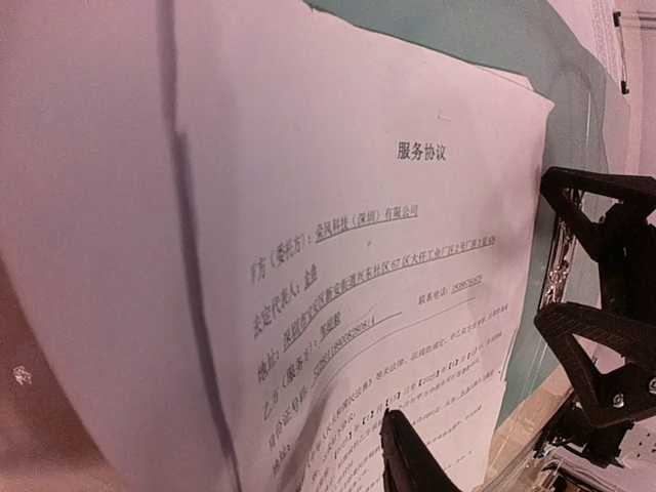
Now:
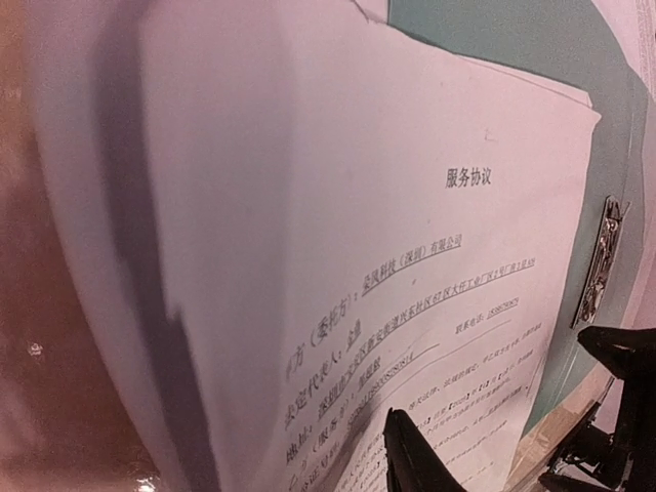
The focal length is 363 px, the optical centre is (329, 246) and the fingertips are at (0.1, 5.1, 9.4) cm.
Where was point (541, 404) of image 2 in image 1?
[515, 391]
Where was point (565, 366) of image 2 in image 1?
[537, 350]
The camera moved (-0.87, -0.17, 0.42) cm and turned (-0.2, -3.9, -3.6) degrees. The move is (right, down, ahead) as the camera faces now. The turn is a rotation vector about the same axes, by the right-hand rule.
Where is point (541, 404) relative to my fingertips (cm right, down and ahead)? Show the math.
Same point in image 1: (515, 391)
Lens distortion: too large to triangulate
Depth by eye ≈ 24.2 cm
Right of the camera ≈ 17.4 cm
Down from the camera ≈ 12.9 cm
Offset = (right, down, depth) - fingertips = (17.4, 12.9, 24.2) - (0.1, 5.1, 9.4) = (17.3, 7.8, 14.8) cm
Is that point where the fingertips would close? no
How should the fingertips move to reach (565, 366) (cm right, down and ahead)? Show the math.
Same point in image 1: (537, 350)
Lens distortion: too large to triangulate
Depth by eye ≈ 24.4 cm
Right of the camera ≈ 19.5 cm
Down from the camera ≈ 9.9 cm
Offset = (right, down, depth) - fingertips = (19.5, 9.9, 24.4) - (0.1, 5.1, 9.4) = (19.4, 4.8, 15.0) cm
Is that point where the fingertips would close? no
